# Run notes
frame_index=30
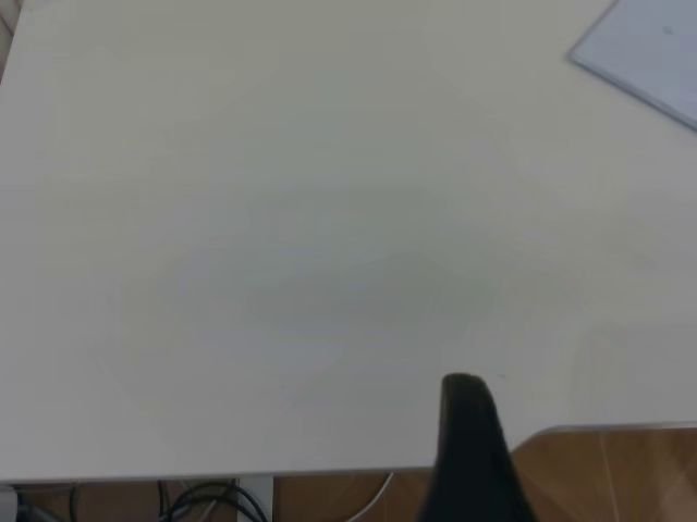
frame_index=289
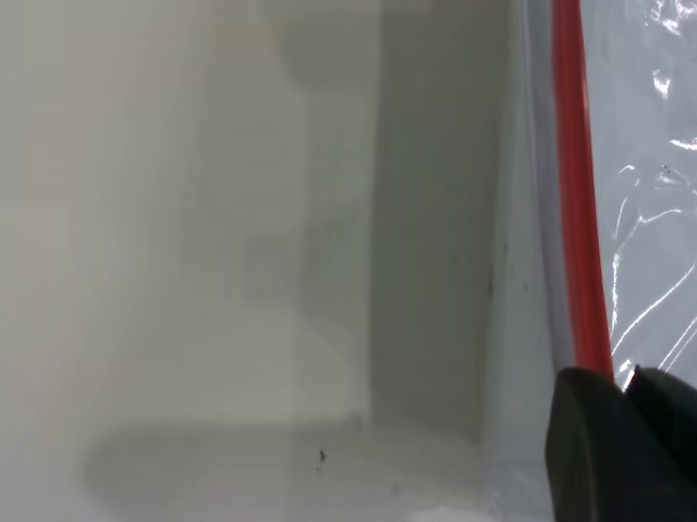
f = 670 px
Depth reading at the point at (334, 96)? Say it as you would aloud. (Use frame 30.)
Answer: Five hundred seventy-three millimetres
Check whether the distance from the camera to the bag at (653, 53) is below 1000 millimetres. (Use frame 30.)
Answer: Yes
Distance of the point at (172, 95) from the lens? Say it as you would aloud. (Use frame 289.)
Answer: Two hundred seventy-four millimetres
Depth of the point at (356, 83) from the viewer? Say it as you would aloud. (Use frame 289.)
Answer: Two hundred eighty-eight millimetres
